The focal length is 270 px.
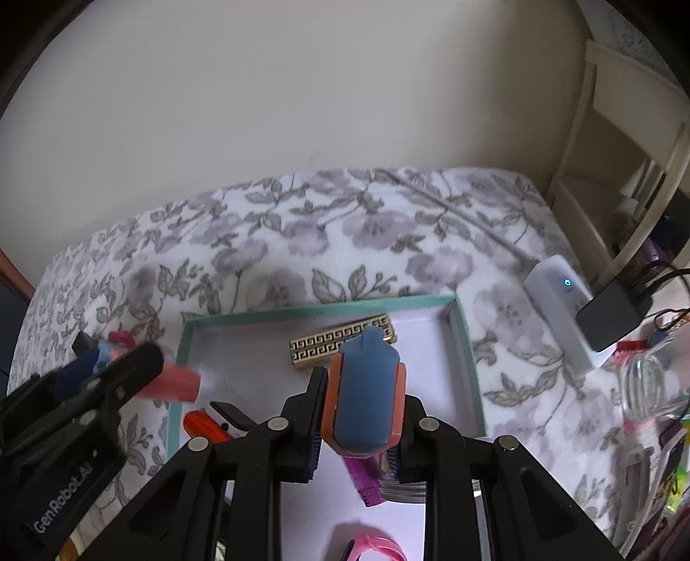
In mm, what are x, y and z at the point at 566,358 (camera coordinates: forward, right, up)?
(179, 198, -50)

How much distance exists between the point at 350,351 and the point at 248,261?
0.724 ft

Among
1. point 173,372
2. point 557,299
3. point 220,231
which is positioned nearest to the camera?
point 173,372

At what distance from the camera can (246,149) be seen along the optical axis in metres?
0.323

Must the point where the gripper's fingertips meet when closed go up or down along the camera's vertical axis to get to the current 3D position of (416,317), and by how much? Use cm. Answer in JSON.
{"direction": "up", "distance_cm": 2.6}

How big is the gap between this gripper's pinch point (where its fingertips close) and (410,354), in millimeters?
84

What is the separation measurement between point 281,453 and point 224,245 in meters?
0.277

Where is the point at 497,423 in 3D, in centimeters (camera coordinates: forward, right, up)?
(16.5, 11.2, -9.1)

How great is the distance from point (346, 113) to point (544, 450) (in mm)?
427

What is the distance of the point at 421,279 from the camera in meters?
0.236

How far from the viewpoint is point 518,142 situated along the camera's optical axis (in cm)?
29.2

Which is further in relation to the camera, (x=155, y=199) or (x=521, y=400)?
(x=155, y=199)

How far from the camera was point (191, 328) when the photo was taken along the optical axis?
206mm

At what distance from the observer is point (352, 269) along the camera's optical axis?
0.248 m

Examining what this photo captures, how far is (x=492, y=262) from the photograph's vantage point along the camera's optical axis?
0.780 feet

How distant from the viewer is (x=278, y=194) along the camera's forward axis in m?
0.322

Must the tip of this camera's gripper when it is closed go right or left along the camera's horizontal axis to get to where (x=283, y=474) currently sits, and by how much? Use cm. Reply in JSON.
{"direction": "left", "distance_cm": 2.0}

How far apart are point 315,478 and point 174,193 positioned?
0.470 metres

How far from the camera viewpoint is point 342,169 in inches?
13.37

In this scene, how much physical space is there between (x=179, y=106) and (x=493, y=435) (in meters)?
0.535

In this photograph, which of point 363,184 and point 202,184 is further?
point 202,184

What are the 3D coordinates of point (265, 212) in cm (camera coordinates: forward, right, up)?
(30.6, -10.5, 11.4)

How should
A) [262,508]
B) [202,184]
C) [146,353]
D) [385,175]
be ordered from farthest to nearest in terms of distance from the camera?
[202,184] → [385,175] → [146,353] → [262,508]

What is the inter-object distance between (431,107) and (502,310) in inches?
10.97

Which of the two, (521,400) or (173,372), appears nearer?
(173,372)

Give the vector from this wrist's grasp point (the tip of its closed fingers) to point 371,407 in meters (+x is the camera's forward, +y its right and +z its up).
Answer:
(-0.055, 0.005, 0.006)

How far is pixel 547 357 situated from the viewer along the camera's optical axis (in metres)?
0.184
